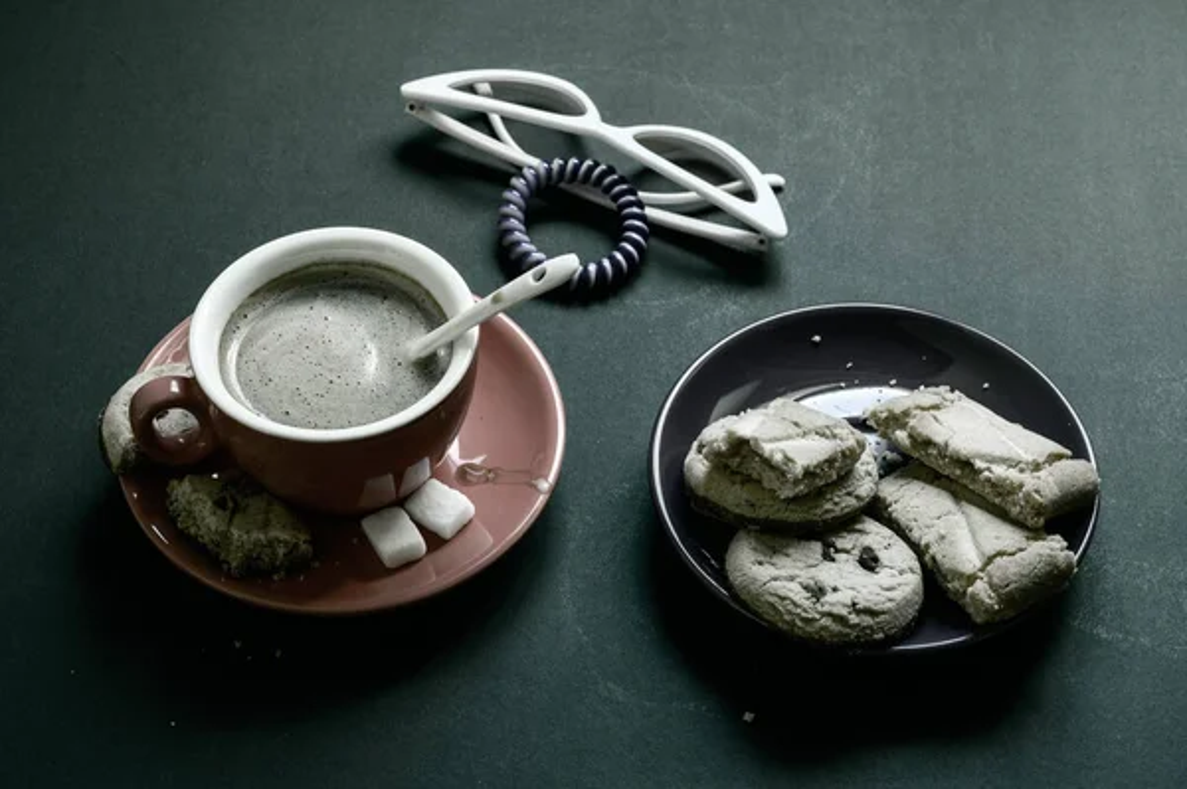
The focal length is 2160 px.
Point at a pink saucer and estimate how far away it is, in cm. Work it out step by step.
Location: (473, 467)
Opposite edges: (184, 570), (560, 439)
Apparent size = √((560 − 184)² + (570 − 439)²) = 398 px
Real size ≈ 13.3 cm
Depth = focal length × real size ÷ apparent size = 2160 × 13.3 ÷ 398 = 72.2 cm
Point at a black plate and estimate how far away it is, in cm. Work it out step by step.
Location: (845, 388)
Opposite edges: (655, 424), (1075, 412)
Apparent size = √((1075 − 655)² + (424 − 412)²) = 420 px
Real size ≈ 15.0 cm
Depth = focal length × real size ÷ apparent size = 2160 × 15.0 ÷ 420 = 77.1 cm
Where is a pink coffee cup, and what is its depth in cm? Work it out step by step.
Location: (309, 449)
Opposite edges: (135, 430), (475, 350)
Apparent size = √((475 − 135)² + (430 − 350)²) = 349 px
Real size ≈ 11.1 cm
Depth = focal length × real size ÷ apparent size = 2160 × 11.1 ÷ 349 = 68.7 cm
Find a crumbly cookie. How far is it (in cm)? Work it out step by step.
Location: (988, 453)
Opposite edges: (875, 406), (1089, 501)
Apparent size = √((1089 − 875)² + (501 − 406)²) = 234 px
Real size ≈ 7.8 cm
Depth = focal length × real size ÷ apparent size = 2160 × 7.8 ÷ 234 = 72.0 cm
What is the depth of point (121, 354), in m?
0.798
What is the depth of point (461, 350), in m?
0.694
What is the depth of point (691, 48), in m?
0.924
